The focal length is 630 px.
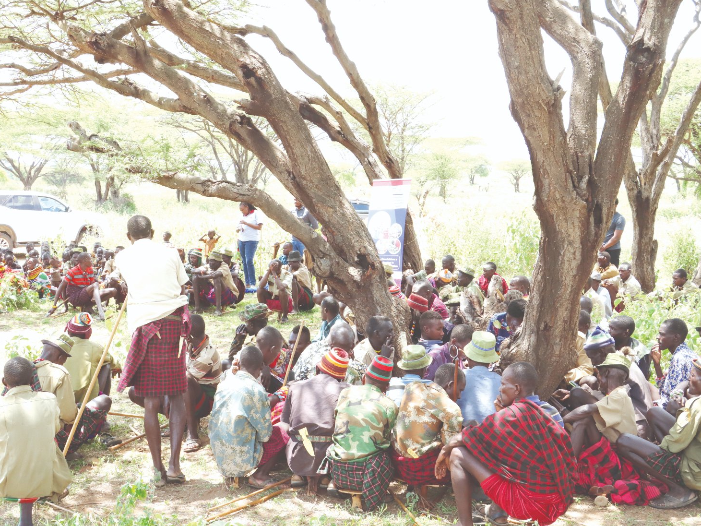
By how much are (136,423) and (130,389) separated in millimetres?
846

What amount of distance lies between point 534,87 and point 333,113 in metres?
4.23

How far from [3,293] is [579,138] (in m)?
8.73

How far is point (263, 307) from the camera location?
534cm

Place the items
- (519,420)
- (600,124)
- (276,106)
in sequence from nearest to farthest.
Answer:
1. (519,420)
2. (276,106)
3. (600,124)

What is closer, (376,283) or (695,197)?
(376,283)

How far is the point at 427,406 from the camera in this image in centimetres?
371

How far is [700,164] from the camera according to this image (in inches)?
836

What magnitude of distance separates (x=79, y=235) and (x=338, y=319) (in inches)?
529

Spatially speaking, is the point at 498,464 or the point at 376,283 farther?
the point at 376,283

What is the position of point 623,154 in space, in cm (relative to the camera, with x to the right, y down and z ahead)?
(184, -73, 429)

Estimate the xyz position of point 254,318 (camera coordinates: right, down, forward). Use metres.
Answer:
(-0.82, 0.47, 5.29)

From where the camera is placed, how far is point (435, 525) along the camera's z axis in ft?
11.7

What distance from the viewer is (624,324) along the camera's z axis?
4.85 meters

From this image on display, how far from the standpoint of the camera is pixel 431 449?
3667 mm

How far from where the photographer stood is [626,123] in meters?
4.29

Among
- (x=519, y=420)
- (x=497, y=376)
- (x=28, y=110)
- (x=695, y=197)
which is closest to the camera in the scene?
(x=519, y=420)

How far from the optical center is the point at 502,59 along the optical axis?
411 cm

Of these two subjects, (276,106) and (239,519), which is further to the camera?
(276,106)

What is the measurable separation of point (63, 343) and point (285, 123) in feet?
8.21

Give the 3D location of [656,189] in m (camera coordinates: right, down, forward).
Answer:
(4.23, -1.01, 8.78)

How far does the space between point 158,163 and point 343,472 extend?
12.2 feet

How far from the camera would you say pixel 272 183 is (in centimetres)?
4780
